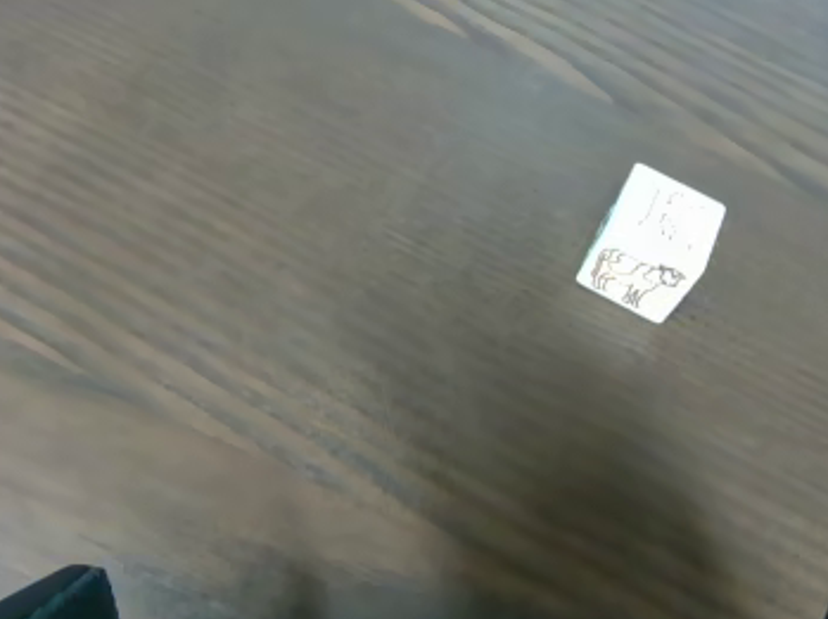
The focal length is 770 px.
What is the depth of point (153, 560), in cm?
17.5
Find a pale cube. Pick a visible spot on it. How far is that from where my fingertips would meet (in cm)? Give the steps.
Where the fingertips would meet: at (456, 610), depth: about 9.5 cm
Pale cube: at (653, 243), depth: about 21.7 cm
Ahead = object depth - fingertip depth = 21.7 - 9.5 = 12.2 cm
Right of the fingertips: about 5.4 cm
Down from the fingertips: about -6.0 cm
Distance = sqrt(ahead^2 + right^2 + down^2) = sqrt(12.2^2 + 5.4^2 + (-6.0)^2) = 14.6 cm
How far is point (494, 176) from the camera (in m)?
0.26
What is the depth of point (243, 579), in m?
0.18
